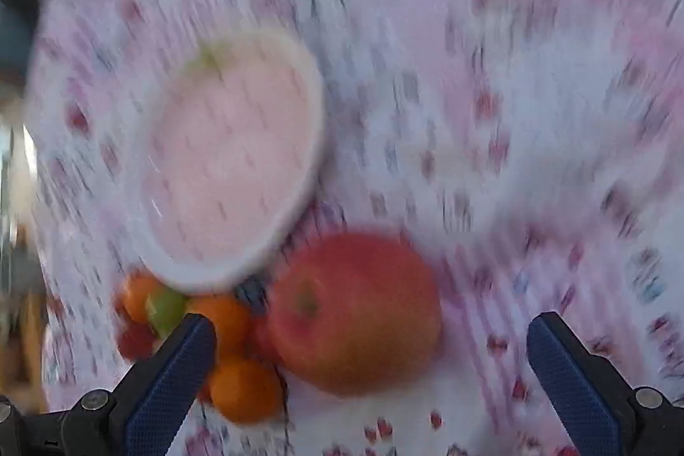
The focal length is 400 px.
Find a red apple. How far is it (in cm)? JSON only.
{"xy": [353, 322], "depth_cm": 14.0}
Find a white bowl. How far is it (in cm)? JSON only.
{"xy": [190, 276], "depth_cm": 23.2}
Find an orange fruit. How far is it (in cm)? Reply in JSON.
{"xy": [246, 395], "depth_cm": 18.2}
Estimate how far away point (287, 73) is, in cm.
25.1
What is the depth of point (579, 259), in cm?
15.6
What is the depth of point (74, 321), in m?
0.29
